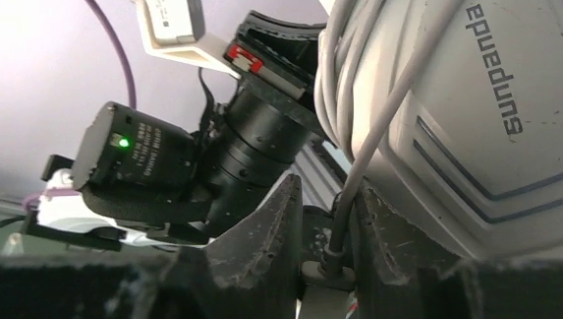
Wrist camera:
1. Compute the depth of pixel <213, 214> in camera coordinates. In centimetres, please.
29.1 centimetres.
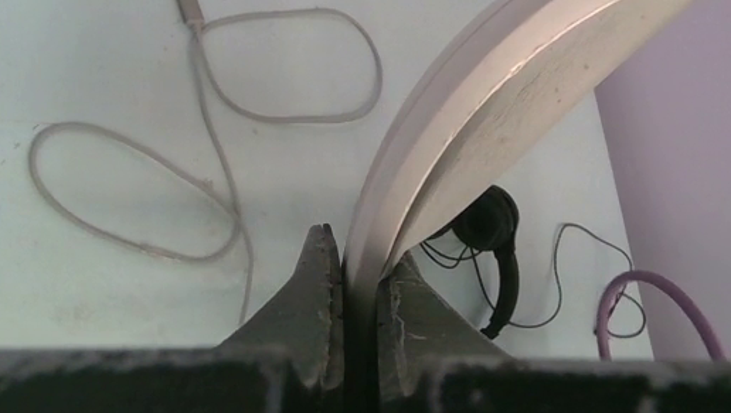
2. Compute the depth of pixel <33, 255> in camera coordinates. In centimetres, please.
43.6 centimetres.
